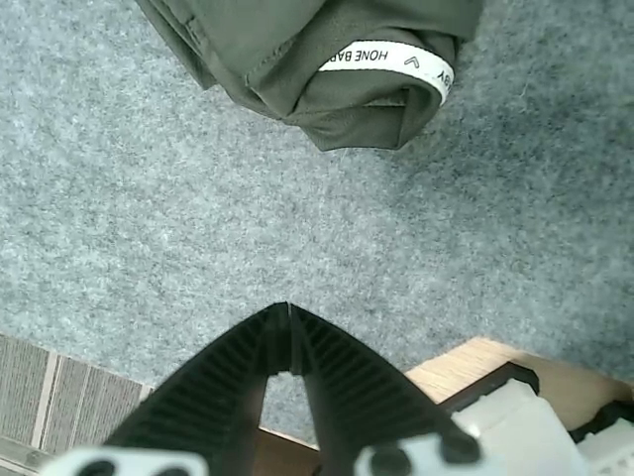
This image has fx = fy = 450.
Which of the spot at (x=164, y=155) and the spot at (x=118, y=395) is the camera farther from?
(A) the spot at (x=118, y=395)
(B) the spot at (x=164, y=155)
Answer: (A)
Less than 50 centimeters between the lens and the spot at (x=100, y=309)?
(A) No
(B) Yes
Answer: (B)
If I'm looking through this camera, how far away is the spot at (x=27, y=16)?
(A) 18.9 centimeters
(B) 8.9 centimeters
Answer: (A)
Could you figure out which of the spot at (x=446, y=176) and the spot at (x=152, y=372) is farther away?
(A) the spot at (x=446, y=176)
(B) the spot at (x=152, y=372)
Answer: (B)
Can you tell how far the spot at (x=279, y=418) is from the camera?
(A) 23.7 centimeters
(B) 15.3 centimeters
Answer: (A)
how far away is the spot at (x=164, y=155) from the spot at (x=27, y=16)
(A) 15.8 centimeters
(B) 8.0 centimeters
Answer: (B)
